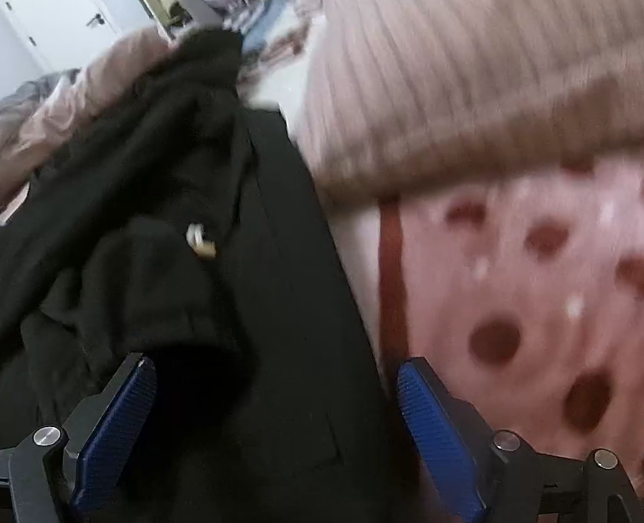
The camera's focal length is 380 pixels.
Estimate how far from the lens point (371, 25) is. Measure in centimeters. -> Point (371, 25) sits about 18.9cm away.
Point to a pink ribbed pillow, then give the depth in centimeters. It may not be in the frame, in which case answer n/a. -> (500, 45), 14.5cm
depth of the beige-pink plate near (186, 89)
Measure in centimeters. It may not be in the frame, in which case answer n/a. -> n/a
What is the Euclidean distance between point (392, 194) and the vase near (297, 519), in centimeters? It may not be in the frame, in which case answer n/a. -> n/a
